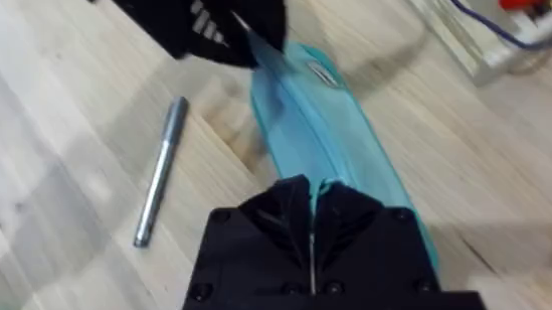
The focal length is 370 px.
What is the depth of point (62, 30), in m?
0.402
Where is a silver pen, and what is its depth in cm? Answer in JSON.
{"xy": [178, 110], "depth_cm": 34.5}
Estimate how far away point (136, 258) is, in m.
0.334
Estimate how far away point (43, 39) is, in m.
0.405
